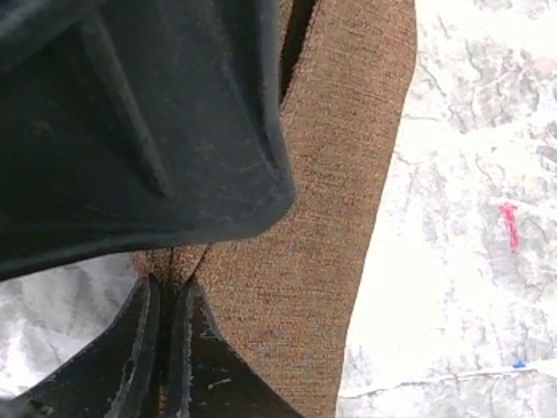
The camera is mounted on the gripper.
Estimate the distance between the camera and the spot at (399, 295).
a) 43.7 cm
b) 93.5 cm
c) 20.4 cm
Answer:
c
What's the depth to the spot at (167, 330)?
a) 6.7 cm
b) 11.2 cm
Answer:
b
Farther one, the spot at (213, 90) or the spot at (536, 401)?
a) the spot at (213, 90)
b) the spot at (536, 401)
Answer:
b
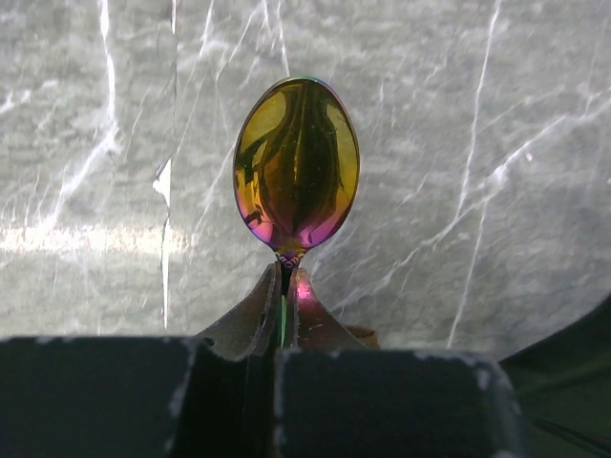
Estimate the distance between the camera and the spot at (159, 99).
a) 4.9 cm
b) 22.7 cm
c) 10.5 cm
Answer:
b
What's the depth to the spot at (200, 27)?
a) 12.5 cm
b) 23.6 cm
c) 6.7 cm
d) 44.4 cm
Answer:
b
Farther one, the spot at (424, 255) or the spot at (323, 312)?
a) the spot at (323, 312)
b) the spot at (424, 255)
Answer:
b
